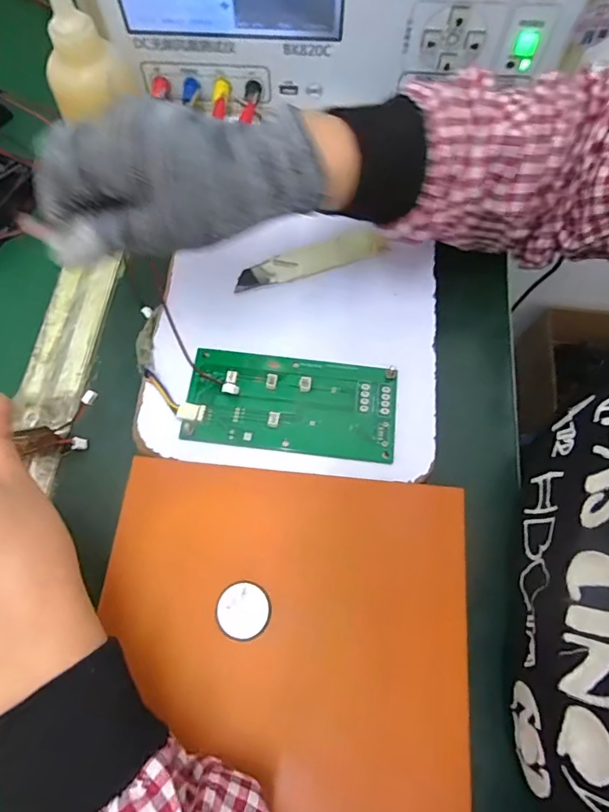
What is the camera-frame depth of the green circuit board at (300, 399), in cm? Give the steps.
Edge pixels: (186, 394), (395, 417)
Physical size parallel to the image plane: about 13.6 cm
Size in the image = sqrt((395 - 186)^2 + (417 - 394)^2) = 210 px
Focal length: about 500 px
Distance from the camera = focal length * physical size / size in the image = 500 * 13.6 / 210 = 32.4 cm
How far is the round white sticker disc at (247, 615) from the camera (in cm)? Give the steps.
Edge pixels: (242, 581), (242, 642)
Physical size parallel to the image plane: about 3.3 cm
Size in the image = 642 - 581 = 61 px
Distance from the camera = focal length * physical size / size in the image = 500 * 3.3 / 61 = 27.0 cm
